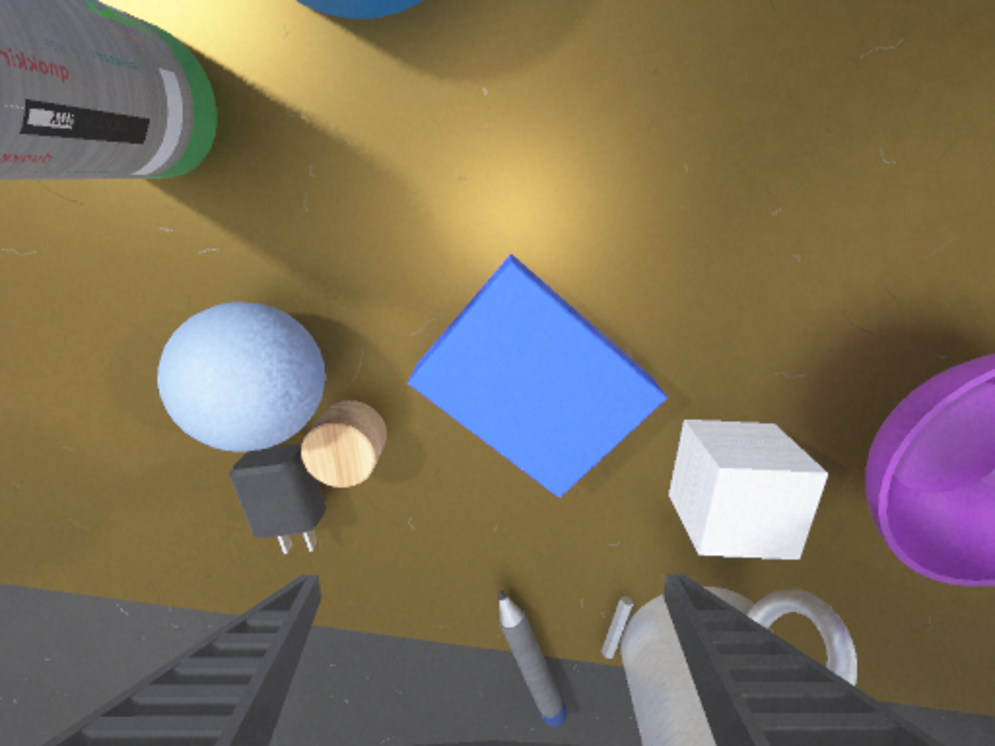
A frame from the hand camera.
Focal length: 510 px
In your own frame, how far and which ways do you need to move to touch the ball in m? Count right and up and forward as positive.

[-0.083, 0.014, 0.079]

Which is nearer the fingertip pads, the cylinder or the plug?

cylinder

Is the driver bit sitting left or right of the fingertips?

right

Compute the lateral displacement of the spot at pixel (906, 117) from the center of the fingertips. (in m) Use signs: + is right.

0.150

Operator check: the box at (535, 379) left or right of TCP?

right

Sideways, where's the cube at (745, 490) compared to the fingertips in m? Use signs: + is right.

0.097

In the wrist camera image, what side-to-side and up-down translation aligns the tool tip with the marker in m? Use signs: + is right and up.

[0.020, -0.162]

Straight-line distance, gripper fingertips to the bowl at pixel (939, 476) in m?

0.243

